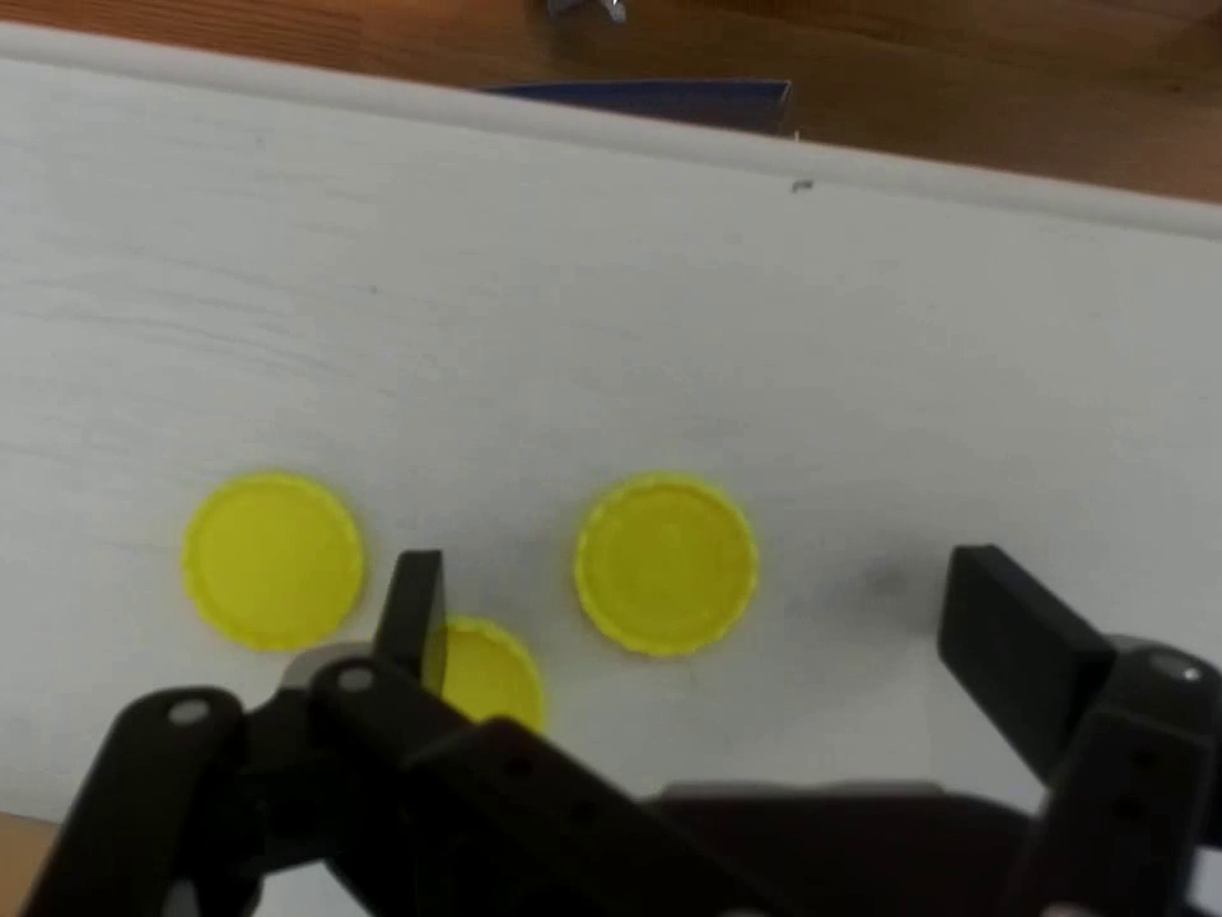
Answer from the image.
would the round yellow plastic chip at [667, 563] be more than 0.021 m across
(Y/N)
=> Y
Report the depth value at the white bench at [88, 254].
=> The white bench at [88, 254] sits about 16.0 cm away.
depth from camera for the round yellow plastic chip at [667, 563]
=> Around 16.3 cm.
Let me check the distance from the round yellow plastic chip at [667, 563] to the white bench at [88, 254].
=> They're about 11.3 cm apart.
